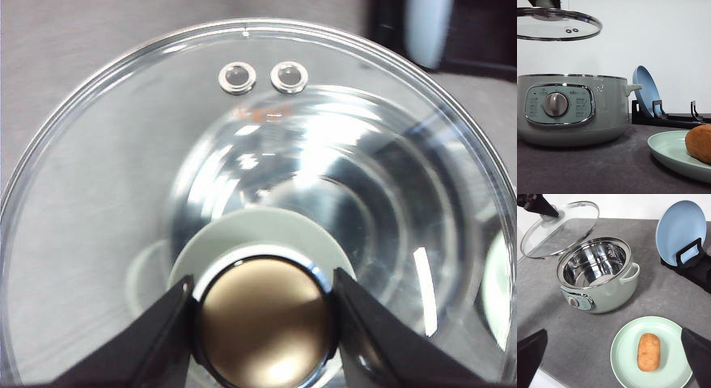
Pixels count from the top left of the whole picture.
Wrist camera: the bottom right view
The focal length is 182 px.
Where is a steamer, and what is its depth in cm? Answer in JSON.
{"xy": [596, 275], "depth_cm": 67.4}
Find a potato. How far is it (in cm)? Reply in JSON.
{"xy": [648, 352], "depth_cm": 41.0}
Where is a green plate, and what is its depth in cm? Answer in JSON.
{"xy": [623, 355], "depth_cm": 46.8}
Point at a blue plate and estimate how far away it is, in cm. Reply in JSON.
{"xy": [681, 228], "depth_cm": 60.1}
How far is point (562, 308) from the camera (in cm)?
64.2
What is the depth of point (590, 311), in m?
0.56
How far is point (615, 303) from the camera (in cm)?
54.0
